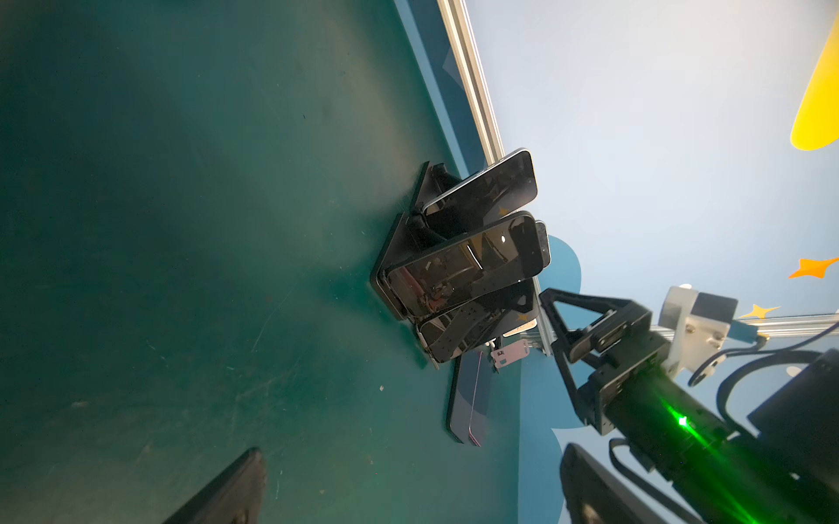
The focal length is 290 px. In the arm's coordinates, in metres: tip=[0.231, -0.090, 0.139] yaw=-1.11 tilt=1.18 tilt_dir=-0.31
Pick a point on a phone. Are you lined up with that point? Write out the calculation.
Phone: at (496, 190)
Where the gripper would land if lowered vertically: (202, 423)
Offset right in the picture ≈ 0.239 m
Offset up in the picture ≈ 0.221 m
Picture right, in the arm's axes = (cos(yaw), sin(yaw)) = (cos(-1.11), sin(-1.11)) = (0.445, -0.896)
Picture up, in the arm's axes = (-sin(yaw), cos(yaw)) = (0.896, 0.445)
Move = offset right · picture right + offset up · picture up = 0.239 · (0.445, -0.896) + 0.221 · (0.896, 0.445) = (0.304, -0.116) m
Goal = tip + move = (0.231, -0.090) + (0.304, -0.116) = (0.535, -0.206) m
Length of the move = √(0.304² + (-0.116)²) = 0.325 m
Lined up (within 0.02 m)? 0.325 ≥ 0.02, so no
